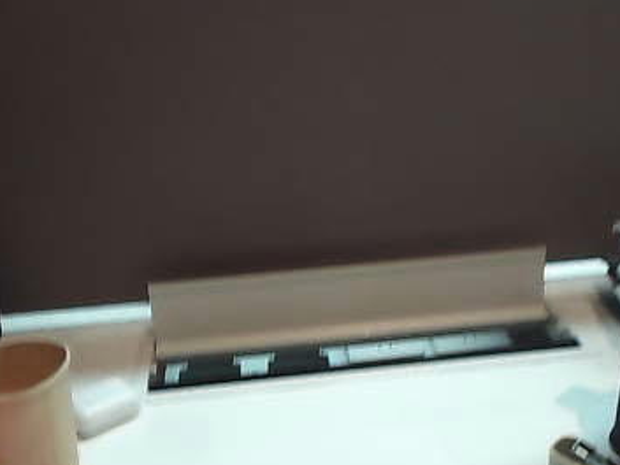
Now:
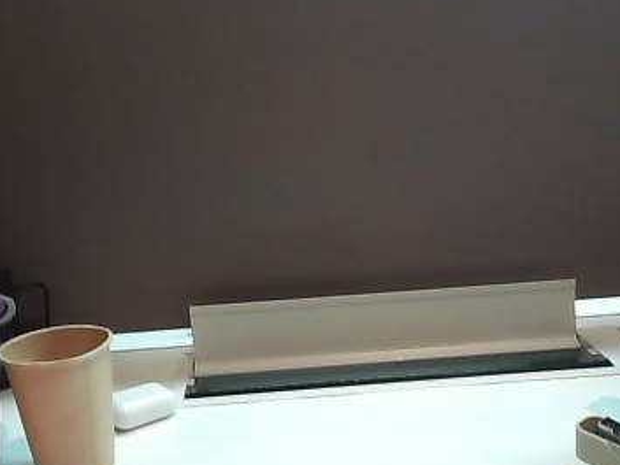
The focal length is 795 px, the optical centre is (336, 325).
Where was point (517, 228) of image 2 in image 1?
[487, 196]
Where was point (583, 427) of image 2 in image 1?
[557, 450]
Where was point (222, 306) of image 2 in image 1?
[181, 283]
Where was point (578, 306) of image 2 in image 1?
[548, 271]
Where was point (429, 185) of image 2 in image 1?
[397, 152]
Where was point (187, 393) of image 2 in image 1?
[150, 384]
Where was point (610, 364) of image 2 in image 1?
[578, 343]
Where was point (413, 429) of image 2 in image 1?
[384, 429]
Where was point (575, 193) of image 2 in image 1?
[547, 159]
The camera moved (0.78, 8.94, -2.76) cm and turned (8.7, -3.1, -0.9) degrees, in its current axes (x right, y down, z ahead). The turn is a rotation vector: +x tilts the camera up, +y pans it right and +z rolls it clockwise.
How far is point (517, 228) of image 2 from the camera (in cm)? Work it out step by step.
In image 1: (487, 196)
Lens distortion: small
Without the rotation = (487, 196) rotated by (-8.7, 3.1, 0.9) degrees = (531, 320)
Disparity in y = 320 - 228 = 92 px
Pixels from centre = 320 - 325 = -5 px
Depth = (focal length * move down - pixels from centre * move ahead) / disparity = (795 * 8.94 - (-5) * (-2.76)) / 92 = (7107.3 - 13.8) / 92 = 7093.5 / 92 = 77.1 cm
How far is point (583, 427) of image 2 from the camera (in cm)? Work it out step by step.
In image 1: (557, 450)
Lens distortion: small
Without the rotation = (557, 450) rotated by (-8.7, 3.1, 0.9) degrees = (610, 585)
Disparity in y = 585 - 427 = 158 px
Pixels from centre = 585 - 325 = 260 px
Depth = (focal length * move down - pixels from centre * move ahead) / disparity = (795 * 8.94 - 260 * (-2.76)) / 158 = (7107.3 - (-717.6)) / 158 = 7824.9 / 158 = 49.5 cm
